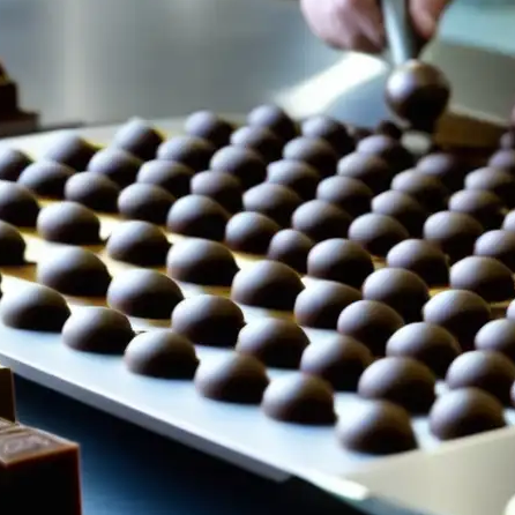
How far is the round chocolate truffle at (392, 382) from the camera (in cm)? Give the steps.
Endpoints: (362, 373), (435, 398)
Actual span ~ 2.8 cm
Span in pixels = sqrt((435 - 362)**2 + (398 - 373)**2) = 77 px
Focal length ~ 2840 px
Depth = focal length * actual span / span in pixels = 2840 * 2.8 / 77 = 103.3 cm
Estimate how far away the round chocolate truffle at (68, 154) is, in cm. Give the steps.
Endpoints: (53, 142), (90, 160)
Actual span ~ 2.0 cm
Span in pixels = sqrt((90 - 53)**2 + (160 - 142)**2) = 41 px
Depth = focal length * actual span / span in pixels = 2840 * 2.0 / 41 = 138.5 cm
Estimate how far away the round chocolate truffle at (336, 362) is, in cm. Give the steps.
Endpoints: (304, 350), (358, 382)
Actual span ~ 2.3 cm
Span in pixels = sqrt((358 - 304)**2 + (382 - 350)**2) = 63 px
Depth = focal length * actual span / span in pixels = 2840 * 2.3 / 63 = 103.7 cm
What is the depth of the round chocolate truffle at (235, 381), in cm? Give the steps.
Endpoints: (195, 378), (268, 378)
Actual span ~ 2.7 cm
Span in pixels = 268 - 195 = 73 px
Depth = focal length * actual span / span in pixels = 2840 * 2.7 / 73 = 105.0 cm
